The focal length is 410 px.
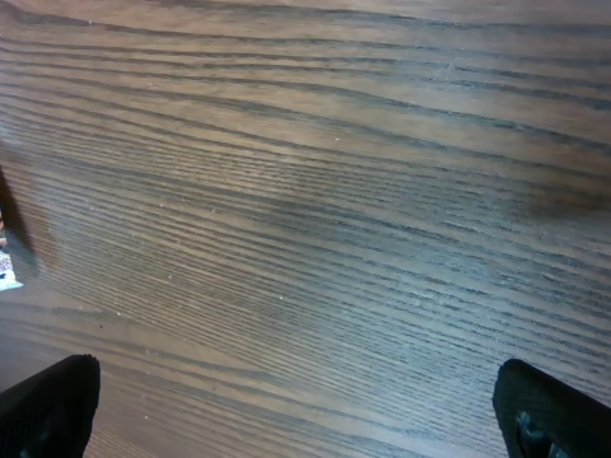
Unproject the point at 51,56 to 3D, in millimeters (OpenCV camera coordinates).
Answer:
(-107, -73, 171)

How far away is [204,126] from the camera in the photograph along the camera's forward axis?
0.501 ft

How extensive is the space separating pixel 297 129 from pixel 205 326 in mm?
112

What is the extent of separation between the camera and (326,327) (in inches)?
6.60

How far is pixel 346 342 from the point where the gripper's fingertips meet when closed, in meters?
0.07

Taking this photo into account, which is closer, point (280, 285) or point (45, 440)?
point (45, 440)

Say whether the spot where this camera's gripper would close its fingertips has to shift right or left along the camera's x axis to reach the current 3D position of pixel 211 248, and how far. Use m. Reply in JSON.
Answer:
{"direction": "left", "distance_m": 0.039}

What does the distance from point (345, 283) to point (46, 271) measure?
190 millimetres

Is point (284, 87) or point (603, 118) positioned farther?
point (284, 87)

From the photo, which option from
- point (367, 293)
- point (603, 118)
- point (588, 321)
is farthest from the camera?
point (367, 293)

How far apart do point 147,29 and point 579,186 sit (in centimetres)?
14.8

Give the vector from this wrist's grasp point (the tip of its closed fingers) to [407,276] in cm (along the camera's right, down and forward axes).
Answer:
(3.7, -1.8, 4.8)

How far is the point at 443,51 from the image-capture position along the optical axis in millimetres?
111

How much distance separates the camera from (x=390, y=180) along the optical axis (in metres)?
0.13

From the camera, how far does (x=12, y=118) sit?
198mm

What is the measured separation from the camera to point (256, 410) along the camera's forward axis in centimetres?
21.1

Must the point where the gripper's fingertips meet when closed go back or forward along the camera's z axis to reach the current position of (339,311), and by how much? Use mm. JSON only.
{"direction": "forward", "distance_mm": 67}

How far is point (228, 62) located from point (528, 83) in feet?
0.30

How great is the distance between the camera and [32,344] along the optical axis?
0.952 ft

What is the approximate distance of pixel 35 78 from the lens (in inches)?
7.08

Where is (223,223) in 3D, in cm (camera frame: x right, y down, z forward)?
(-3.4, -0.2, 16.8)

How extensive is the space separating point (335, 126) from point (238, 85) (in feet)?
0.12

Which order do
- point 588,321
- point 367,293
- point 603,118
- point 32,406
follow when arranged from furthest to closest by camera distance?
point 367,293, point 588,321, point 603,118, point 32,406

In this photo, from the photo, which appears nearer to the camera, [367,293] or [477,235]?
[477,235]

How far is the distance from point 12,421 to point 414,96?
11.8 centimetres

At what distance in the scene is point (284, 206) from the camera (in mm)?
153

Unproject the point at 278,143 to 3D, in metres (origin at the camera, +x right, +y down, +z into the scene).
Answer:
(-0.010, -0.030, 0.143)
